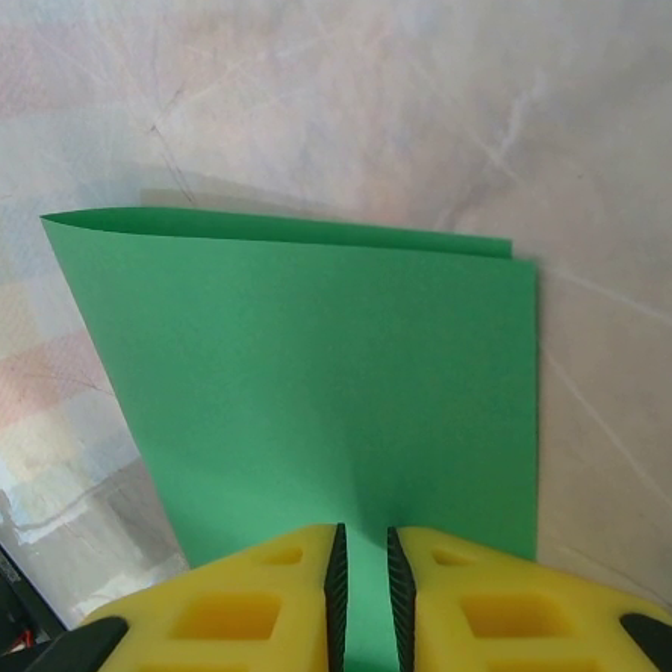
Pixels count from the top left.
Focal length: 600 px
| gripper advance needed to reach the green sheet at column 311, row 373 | 0.6 centimeters |
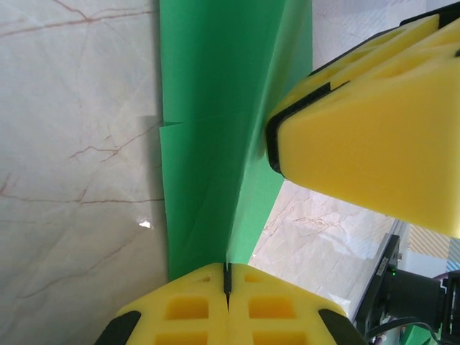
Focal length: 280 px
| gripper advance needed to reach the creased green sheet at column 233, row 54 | 3.7 centimeters |
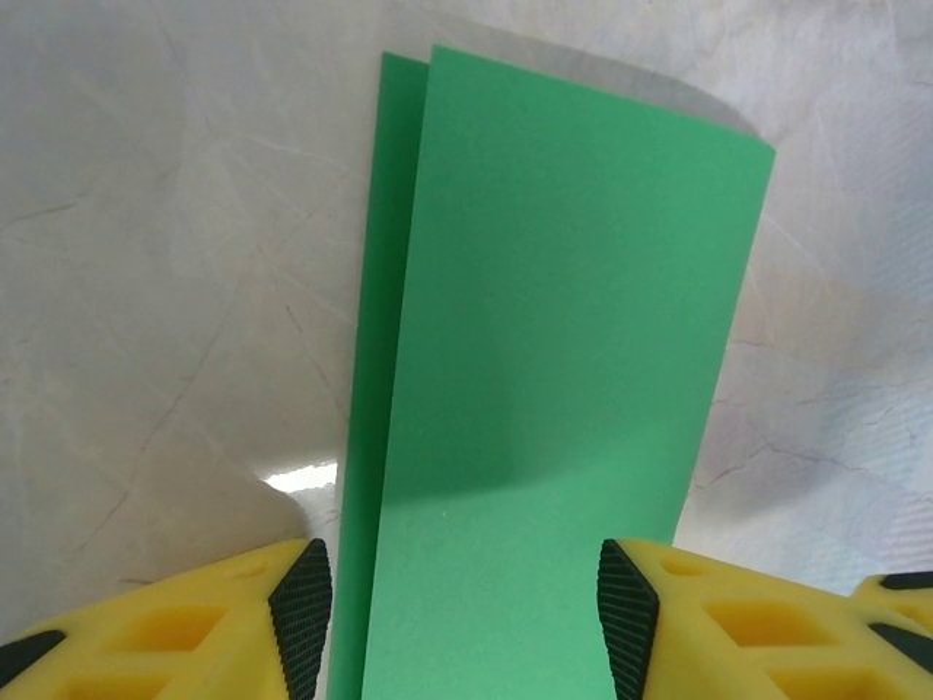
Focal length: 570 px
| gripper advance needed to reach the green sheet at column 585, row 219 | 3.6 centimeters |
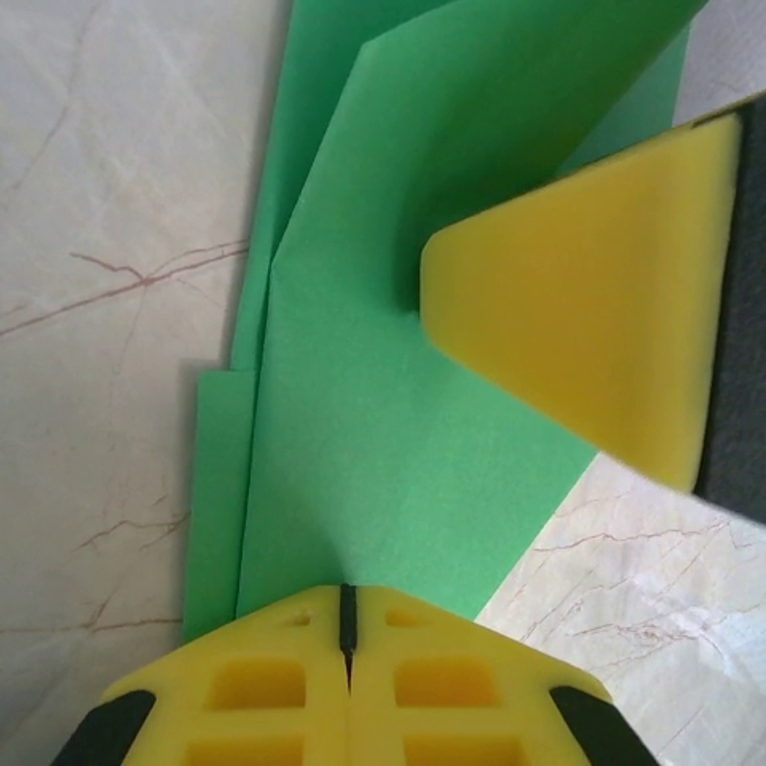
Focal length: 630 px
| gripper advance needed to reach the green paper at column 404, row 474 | 1.2 centimeters |
